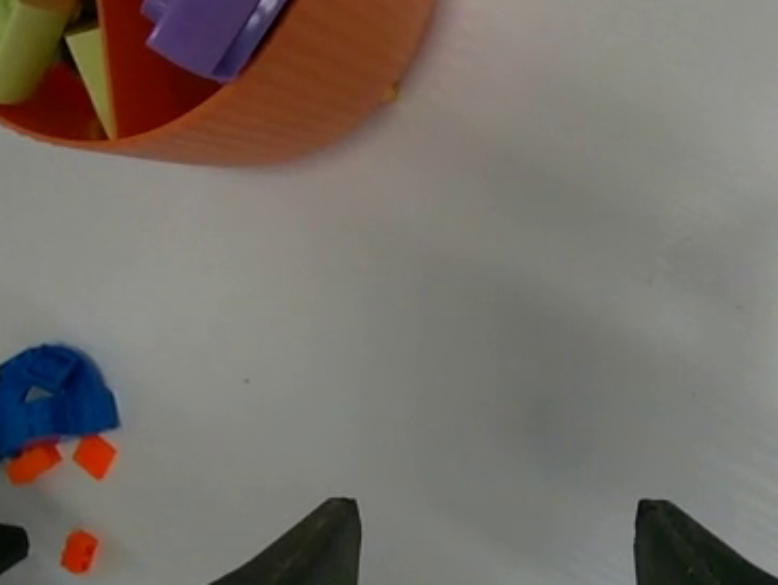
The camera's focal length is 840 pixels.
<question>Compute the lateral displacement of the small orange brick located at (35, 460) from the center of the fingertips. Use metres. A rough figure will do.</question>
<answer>left 0.20 metres</answer>
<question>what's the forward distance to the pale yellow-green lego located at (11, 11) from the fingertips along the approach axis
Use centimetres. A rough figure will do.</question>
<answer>14 centimetres</answer>
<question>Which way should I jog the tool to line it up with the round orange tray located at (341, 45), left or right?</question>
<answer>left</answer>
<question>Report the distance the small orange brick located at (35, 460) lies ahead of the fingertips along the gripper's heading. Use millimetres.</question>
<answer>135 millimetres</answer>
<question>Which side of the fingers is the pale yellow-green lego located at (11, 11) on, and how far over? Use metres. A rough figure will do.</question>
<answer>left 0.13 metres</answer>
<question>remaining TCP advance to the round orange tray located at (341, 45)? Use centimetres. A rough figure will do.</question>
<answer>14 centimetres</answer>
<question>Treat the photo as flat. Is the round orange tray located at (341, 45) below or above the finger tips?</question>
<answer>above</answer>
